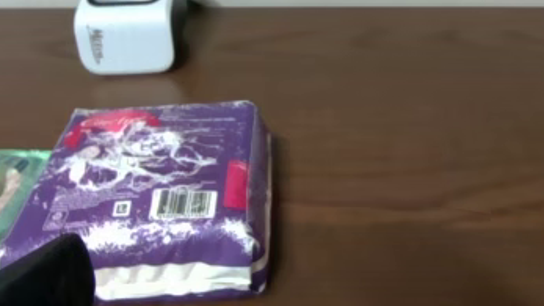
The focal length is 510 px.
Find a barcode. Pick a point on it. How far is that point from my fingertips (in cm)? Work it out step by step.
Where the fingertips would meet: pixel (334, 273), depth ~ 9.5 cm
Barcode: pixel (177, 204), depth ~ 25.4 cm
Forward = object depth - fingertip depth = 25.4 - 9.5 = 15.9 cm
Right of the fingertips ~ -7.9 cm
Down from the fingertips ~ 2.5 cm
Total distance = sqrt(forward**2 + right**2 + down**2) = sqrt(15.9**2 + (-7.9)**2 + 2.5**2) = 17.9 cm
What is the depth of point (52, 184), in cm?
26.9
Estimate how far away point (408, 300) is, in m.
0.269
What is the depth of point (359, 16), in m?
0.583
